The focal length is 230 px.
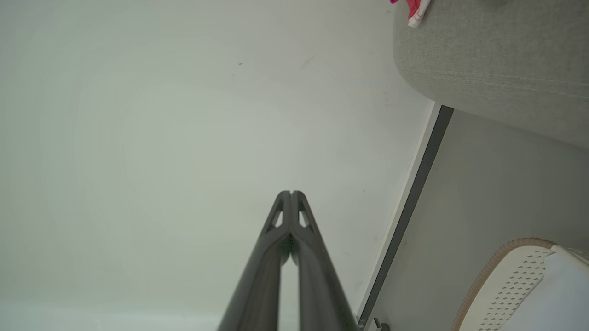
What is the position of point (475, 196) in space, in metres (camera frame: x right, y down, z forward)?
(0.456, 0.031, 0.547)

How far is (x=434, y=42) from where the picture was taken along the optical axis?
238 millimetres

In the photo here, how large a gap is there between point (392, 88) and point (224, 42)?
0.436 metres

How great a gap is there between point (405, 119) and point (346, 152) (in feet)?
0.605

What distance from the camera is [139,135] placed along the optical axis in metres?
0.606

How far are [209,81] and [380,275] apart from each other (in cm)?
92.6

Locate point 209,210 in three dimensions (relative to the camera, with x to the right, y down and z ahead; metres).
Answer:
(-0.275, 0.089, 0.736)

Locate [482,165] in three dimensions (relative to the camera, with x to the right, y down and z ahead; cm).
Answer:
(46.2, -4.4, 53.3)

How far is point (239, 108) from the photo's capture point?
59.1cm

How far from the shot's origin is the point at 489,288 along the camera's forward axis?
373 mm

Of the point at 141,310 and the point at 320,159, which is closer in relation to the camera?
the point at 320,159

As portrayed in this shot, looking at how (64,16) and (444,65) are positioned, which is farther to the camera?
(64,16)

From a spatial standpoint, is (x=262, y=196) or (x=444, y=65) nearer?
(x=444, y=65)

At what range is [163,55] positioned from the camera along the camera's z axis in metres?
0.523

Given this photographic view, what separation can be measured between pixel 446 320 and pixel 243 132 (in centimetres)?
77.1

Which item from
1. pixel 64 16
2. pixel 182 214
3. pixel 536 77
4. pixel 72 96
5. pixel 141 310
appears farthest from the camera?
pixel 141 310

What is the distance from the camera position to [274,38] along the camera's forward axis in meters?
0.520

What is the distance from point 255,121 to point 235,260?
1.737 ft

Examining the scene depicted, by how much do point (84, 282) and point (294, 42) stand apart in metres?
1.144

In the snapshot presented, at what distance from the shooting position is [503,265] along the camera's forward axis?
34.9 centimetres

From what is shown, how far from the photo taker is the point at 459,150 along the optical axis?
0.607m

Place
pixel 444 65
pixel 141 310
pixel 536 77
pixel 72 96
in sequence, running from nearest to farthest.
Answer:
pixel 536 77, pixel 444 65, pixel 72 96, pixel 141 310

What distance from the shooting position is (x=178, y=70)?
54.0 cm
